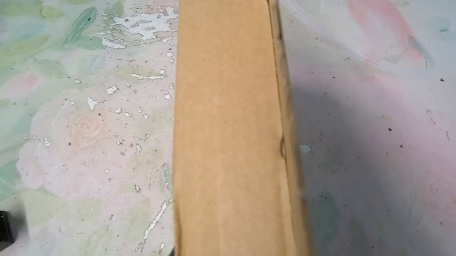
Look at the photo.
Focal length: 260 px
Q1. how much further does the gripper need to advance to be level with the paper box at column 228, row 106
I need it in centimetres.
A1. 1.5 cm

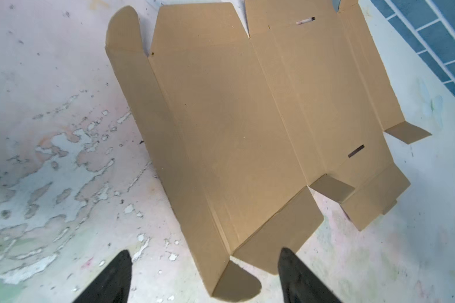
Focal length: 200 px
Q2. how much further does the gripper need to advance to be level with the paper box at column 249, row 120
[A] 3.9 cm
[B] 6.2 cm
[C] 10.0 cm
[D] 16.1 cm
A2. D

